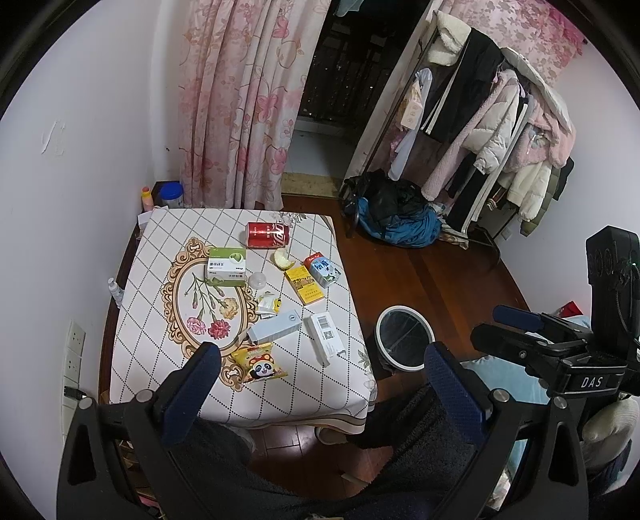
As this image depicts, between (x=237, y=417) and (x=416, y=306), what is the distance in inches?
42.40

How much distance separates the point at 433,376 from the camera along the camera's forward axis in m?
0.099

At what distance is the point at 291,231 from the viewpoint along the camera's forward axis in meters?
0.700

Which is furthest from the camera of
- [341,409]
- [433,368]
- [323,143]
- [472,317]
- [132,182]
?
[323,143]

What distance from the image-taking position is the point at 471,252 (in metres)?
1.777

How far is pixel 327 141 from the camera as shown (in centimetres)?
231.5

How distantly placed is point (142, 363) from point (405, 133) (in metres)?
1.377

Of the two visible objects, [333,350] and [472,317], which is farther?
[472,317]

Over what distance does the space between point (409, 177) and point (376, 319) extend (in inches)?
38.94

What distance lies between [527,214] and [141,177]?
2.171 m

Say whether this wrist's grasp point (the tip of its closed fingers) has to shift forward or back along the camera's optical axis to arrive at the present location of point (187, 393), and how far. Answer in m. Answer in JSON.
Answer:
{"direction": "back", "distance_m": 0.054}

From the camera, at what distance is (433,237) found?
1464mm

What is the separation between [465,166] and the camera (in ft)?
4.412

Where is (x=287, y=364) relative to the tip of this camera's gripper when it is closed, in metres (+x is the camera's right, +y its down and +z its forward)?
(-0.070, 0.150, 0.334)

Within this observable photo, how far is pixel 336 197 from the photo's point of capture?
1648 mm

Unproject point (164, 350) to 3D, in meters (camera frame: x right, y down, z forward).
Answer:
(-0.316, 0.157, 0.401)

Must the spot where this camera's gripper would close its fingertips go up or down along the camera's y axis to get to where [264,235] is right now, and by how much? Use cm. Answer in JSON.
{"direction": "up", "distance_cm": 12.3}

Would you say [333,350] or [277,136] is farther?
[277,136]

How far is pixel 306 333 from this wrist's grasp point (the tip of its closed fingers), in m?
0.401

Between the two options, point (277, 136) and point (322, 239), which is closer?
point (322, 239)

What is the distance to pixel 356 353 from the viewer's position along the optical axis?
0.520m

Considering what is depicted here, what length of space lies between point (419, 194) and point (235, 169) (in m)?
1.046

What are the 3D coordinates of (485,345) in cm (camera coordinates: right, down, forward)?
(9.9, 4.4, 12.1)

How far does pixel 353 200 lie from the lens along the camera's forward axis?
1411 millimetres

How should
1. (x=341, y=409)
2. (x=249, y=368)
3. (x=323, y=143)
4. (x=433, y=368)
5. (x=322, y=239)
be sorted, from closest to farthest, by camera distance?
1. (x=433, y=368)
2. (x=249, y=368)
3. (x=341, y=409)
4. (x=322, y=239)
5. (x=323, y=143)

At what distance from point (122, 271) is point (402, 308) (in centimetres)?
119.5

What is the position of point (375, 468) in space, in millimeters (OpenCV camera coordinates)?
(198, 735, 687)
